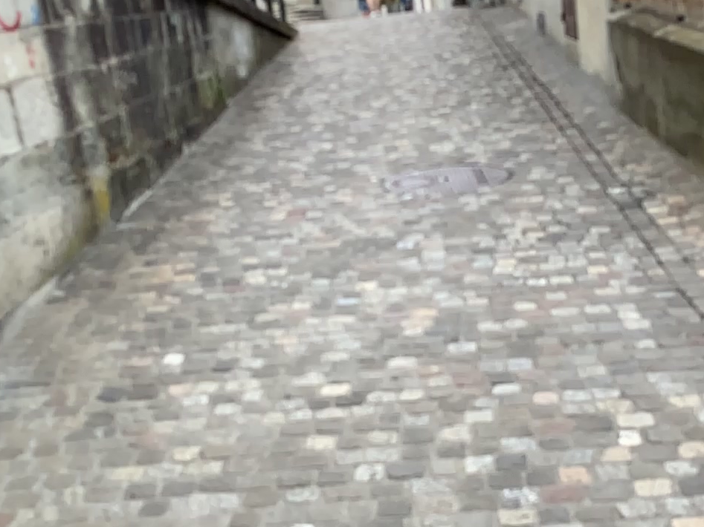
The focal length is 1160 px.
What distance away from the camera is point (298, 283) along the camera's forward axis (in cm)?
478

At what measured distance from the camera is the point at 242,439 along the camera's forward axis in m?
3.37

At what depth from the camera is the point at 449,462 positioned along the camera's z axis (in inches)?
122

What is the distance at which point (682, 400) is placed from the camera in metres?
3.33

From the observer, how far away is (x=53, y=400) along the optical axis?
3.82m

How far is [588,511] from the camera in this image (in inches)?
109

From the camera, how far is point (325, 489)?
3.02 m
